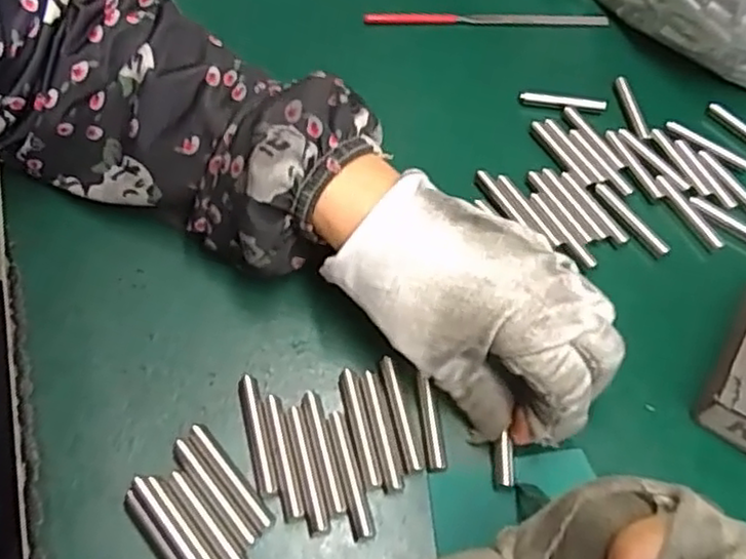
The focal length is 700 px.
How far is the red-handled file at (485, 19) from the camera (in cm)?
43.8
